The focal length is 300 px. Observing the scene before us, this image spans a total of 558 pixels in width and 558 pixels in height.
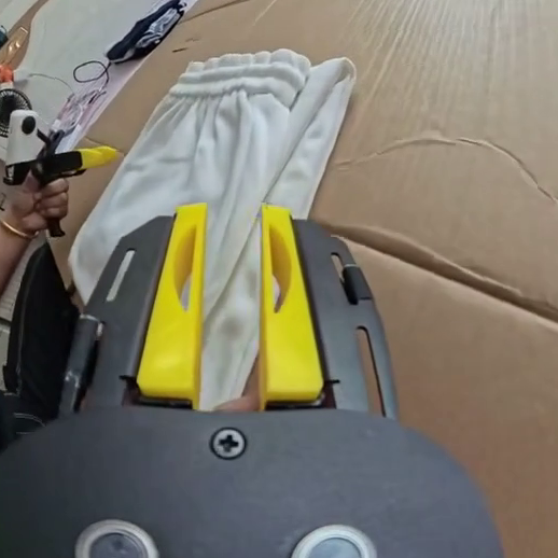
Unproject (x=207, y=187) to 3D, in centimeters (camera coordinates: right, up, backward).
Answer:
(-13.5, 17.3, -53.6)

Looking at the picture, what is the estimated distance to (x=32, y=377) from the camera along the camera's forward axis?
1.037 metres

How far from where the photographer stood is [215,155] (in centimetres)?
54.3

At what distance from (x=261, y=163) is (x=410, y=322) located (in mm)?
351

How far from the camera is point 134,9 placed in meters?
1.997

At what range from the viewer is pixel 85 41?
6.102ft

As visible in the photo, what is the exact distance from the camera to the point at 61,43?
5.661 feet

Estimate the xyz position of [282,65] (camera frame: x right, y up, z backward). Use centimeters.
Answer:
(2.2, 41.9, -49.4)

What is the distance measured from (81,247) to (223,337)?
509 millimetres

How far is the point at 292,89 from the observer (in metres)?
0.505

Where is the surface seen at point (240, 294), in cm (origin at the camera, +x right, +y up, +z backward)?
(-6.2, -2.6, -48.7)

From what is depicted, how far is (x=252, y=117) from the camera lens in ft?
1.655

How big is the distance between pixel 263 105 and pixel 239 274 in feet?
1.075

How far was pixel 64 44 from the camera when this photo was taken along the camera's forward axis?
68.67 inches

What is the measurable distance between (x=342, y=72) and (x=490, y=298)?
1.599ft

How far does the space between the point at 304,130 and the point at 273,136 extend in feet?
0.198

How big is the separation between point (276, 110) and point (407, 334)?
442 millimetres

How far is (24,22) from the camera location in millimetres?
1394
